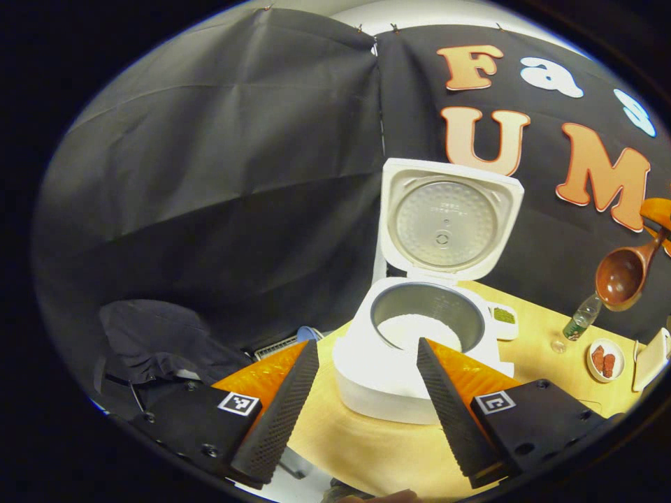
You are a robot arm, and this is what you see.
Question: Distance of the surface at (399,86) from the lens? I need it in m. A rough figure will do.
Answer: It's about 0.73 m away.

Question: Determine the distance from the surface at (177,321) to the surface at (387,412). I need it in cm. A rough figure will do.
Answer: Looks like 49 cm.

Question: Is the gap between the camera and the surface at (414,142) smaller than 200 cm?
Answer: yep

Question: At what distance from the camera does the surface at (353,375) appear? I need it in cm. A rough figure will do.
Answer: I'd say 23 cm.

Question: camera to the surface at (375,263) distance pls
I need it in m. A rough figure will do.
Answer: It's roughly 1.26 m from the lens.

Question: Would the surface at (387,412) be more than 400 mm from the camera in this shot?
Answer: nope

